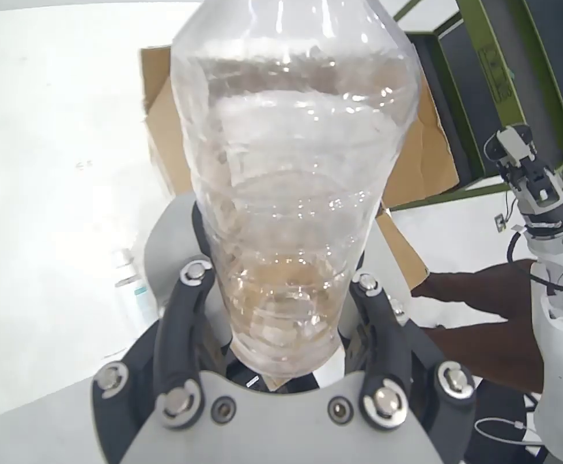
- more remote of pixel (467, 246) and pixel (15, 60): pixel (467, 246)
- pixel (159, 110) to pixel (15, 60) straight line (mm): 322
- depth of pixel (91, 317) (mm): 422
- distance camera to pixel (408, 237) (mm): 1547
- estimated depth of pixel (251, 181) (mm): 68
